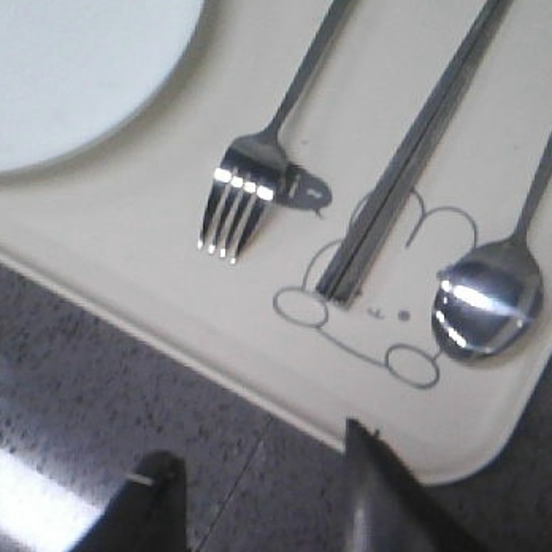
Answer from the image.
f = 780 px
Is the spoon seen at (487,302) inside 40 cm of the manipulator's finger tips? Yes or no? Yes
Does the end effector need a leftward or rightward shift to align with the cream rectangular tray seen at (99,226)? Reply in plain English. Measured against the claw, the cream rectangular tray seen at (99,226) lies left.
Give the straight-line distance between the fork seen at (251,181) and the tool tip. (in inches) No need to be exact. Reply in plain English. The fork seen at (251,181) lies roughly 8 in from the fingertips.
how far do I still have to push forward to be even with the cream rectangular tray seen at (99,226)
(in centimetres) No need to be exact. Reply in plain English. Ignoring sideways offset, the cream rectangular tray seen at (99,226) is ahead of the fingertips along the approach axis by 20 cm.
